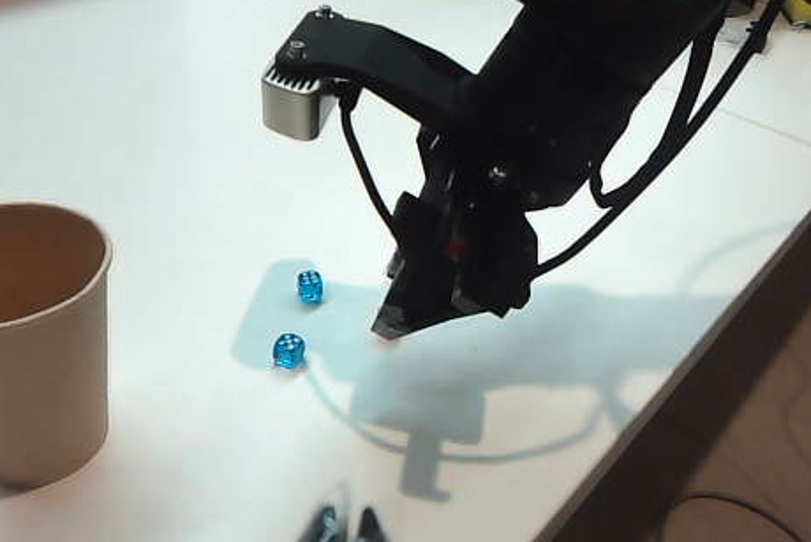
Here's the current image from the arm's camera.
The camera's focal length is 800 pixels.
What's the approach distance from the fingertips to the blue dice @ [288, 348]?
23.5 cm
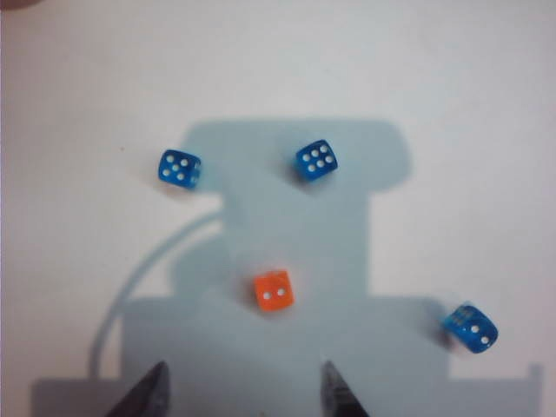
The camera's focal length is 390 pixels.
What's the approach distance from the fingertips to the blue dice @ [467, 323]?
3.3 cm
